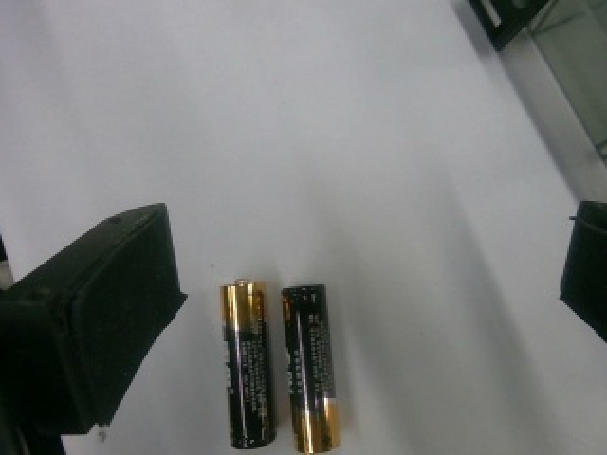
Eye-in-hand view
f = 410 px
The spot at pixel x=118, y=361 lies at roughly 7.2 cm from the camera.
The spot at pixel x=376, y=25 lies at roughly 14.6 cm from the camera.
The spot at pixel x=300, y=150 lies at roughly 14.4 cm from the camera.
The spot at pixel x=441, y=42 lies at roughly 14.1 cm from the camera.
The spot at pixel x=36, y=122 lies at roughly 15.9 cm from the camera.
